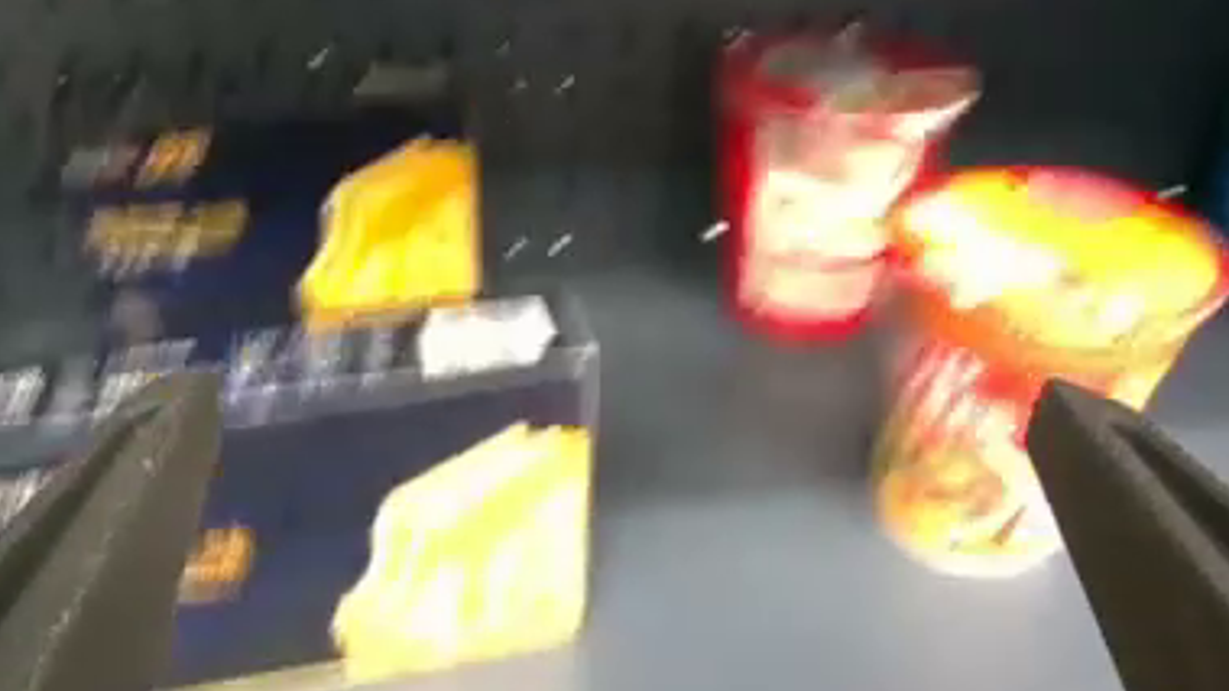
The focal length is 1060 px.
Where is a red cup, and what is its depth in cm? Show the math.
Pixel: (825, 163)
Edge pixels: (737, 308), (869, 44)
Span in the image = sqrt((869 - 737)**2 + (308 - 44)**2) = 295 px
Real span ~ 11.8 cm
Depth = focal length * real span / span in the image = 1060 * 11.8 / 295 = 42.4 cm
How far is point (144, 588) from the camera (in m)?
0.100
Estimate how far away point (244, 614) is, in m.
0.283
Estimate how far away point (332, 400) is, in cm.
25.1
